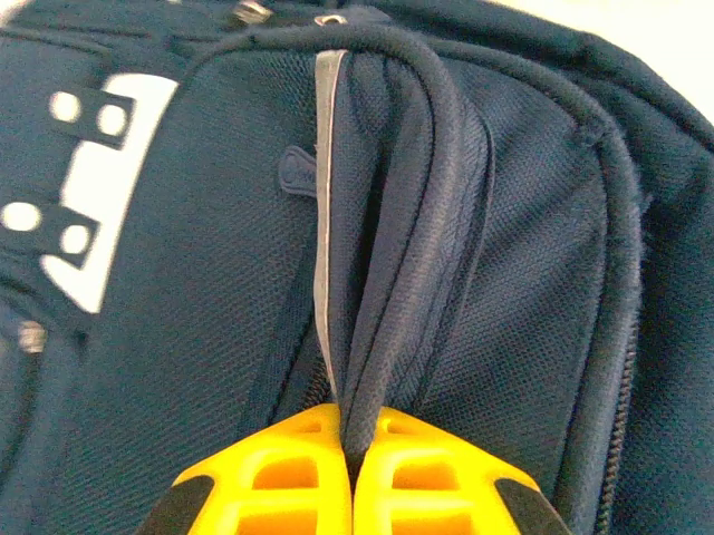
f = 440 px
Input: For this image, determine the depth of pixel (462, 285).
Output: 3.9 inches
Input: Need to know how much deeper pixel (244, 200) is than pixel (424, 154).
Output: 1.8 inches
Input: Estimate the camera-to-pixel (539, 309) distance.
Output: 3.9 inches
